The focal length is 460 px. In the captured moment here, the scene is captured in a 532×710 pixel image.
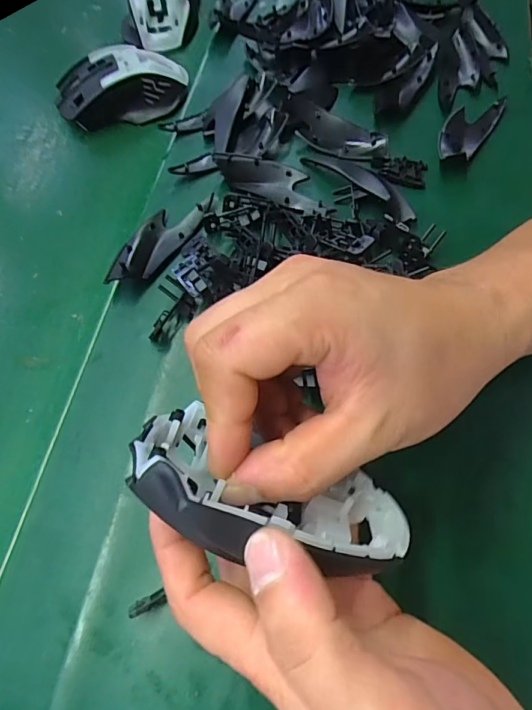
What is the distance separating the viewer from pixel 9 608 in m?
0.244

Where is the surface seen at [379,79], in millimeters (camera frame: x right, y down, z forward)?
(99, -239, 397)

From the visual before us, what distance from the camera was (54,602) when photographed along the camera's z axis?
0.244 m

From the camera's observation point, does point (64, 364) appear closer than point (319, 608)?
No

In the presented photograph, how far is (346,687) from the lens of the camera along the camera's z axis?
121 mm

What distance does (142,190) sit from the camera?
1.208 feet

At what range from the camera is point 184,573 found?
6.91 inches

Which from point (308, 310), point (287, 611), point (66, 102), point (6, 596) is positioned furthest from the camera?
point (66, 102)

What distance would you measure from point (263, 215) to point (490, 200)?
18.3cm

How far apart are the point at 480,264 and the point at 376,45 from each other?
0.273 m

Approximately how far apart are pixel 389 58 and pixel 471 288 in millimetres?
300

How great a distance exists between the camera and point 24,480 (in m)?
0.280

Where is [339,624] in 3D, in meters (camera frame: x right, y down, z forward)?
(0.021, 0.077, 0.130)

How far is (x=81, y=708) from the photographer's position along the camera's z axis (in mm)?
225

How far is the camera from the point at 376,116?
37.5 centimetres

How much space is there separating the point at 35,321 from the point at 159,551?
0.692 feet

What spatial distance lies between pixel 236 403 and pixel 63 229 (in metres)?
0.267

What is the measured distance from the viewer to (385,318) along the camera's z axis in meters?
0.164

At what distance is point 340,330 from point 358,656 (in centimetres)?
9.8

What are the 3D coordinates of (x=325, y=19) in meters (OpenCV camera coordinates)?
(0.051, -0.291, 0.397)

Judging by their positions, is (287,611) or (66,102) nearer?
(287,611)

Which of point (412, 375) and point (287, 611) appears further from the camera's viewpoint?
point (412, 375)

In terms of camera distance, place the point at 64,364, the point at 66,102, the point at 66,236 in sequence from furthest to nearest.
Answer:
the point at 66,102 → the point at 66,236 → the point at 64,364
